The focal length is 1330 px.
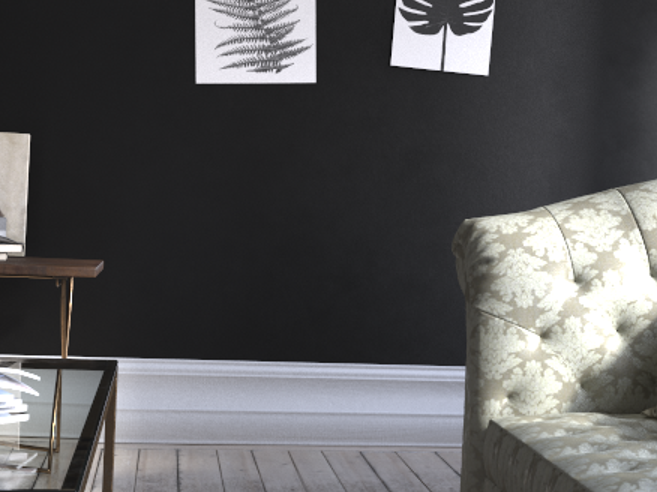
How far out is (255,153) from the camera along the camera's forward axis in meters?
5.29

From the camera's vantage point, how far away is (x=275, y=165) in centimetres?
530

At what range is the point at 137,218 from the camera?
5.25m

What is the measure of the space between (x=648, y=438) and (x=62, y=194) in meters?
2.87

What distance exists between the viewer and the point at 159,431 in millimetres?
5243

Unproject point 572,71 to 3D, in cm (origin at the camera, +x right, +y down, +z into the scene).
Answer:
(100, -72, 543)

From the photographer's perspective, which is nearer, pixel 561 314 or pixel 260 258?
pixel 561 314

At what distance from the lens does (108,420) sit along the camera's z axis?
3168mm

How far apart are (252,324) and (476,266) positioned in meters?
1.87

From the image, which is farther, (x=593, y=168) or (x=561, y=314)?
(x=593, y=168)

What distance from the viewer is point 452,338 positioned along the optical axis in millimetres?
5408

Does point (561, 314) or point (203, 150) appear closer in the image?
point (561, 314)

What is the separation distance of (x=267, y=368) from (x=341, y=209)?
0.69 metres

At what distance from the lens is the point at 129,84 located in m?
5.23

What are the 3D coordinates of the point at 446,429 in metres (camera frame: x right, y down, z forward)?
(0.48, 0.75, 5.38)

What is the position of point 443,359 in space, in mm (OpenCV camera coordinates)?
(468, 462, 5405)

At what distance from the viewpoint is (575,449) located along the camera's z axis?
2.94 metres

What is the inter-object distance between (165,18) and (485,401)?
239 cm

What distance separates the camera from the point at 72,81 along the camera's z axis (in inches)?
205

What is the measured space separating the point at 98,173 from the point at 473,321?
2152 millimetres

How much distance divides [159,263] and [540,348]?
2140mm
